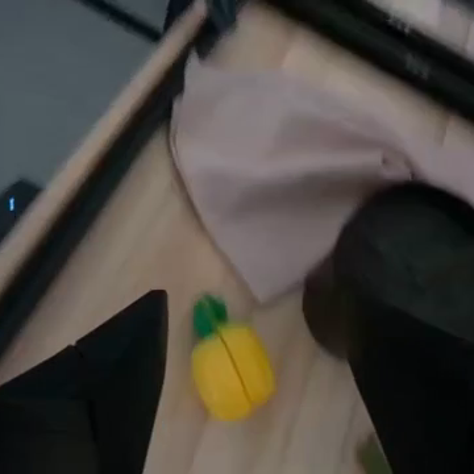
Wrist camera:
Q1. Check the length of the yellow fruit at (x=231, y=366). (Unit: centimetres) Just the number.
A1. 7.5

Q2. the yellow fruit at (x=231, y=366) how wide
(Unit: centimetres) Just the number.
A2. 4.3

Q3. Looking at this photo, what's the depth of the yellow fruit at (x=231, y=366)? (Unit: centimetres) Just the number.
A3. 24.5

